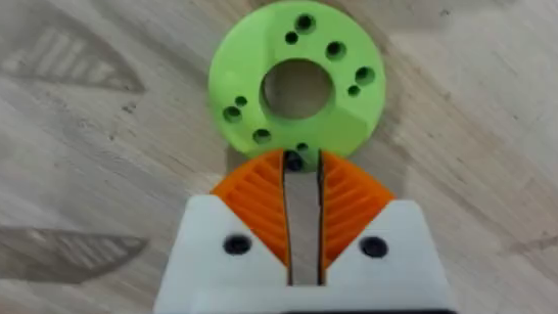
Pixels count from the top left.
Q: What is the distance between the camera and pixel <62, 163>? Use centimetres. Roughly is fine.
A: 23 centimetres
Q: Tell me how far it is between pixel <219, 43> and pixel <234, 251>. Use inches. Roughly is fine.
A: 4 inches
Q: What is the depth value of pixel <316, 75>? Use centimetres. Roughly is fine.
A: 20 centimetres
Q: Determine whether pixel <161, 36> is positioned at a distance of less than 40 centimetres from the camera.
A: yes
